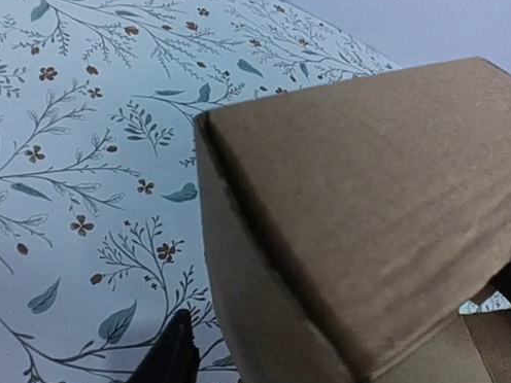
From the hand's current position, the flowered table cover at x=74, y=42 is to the left.
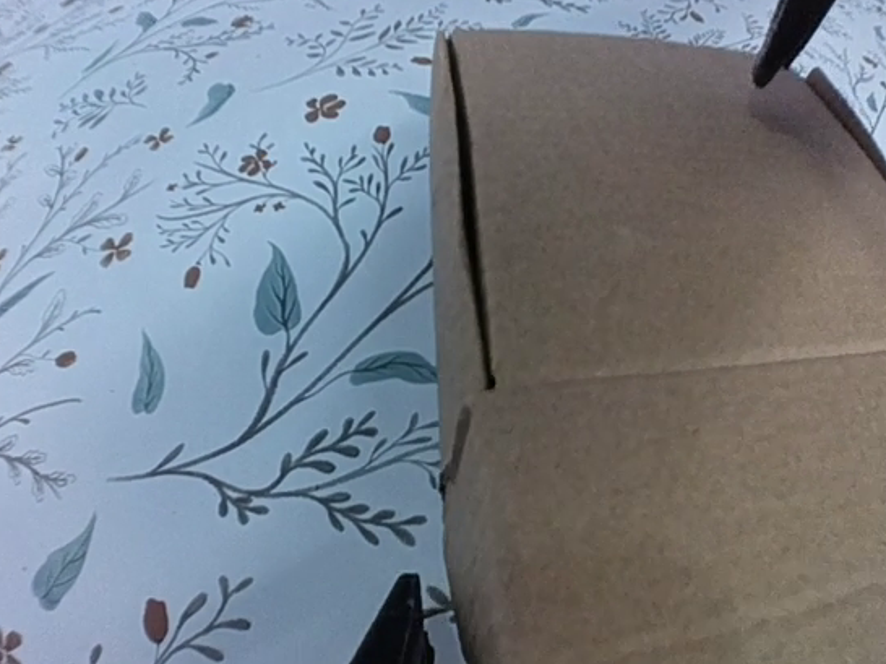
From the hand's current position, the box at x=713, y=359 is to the right.
